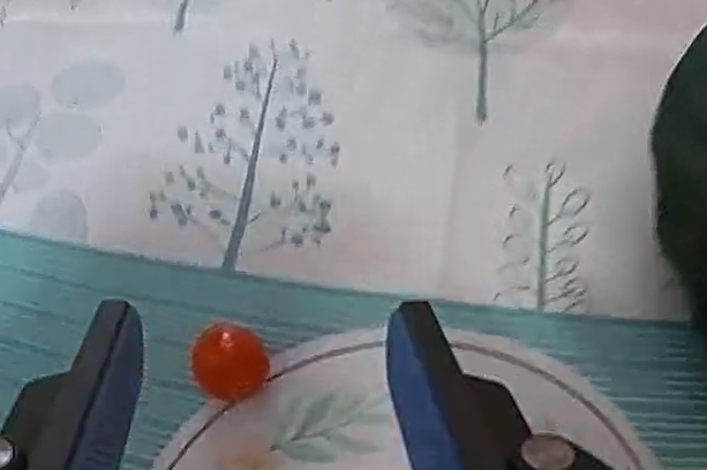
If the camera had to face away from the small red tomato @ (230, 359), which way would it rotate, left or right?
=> Right.
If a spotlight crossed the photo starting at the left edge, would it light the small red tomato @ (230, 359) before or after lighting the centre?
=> Before.
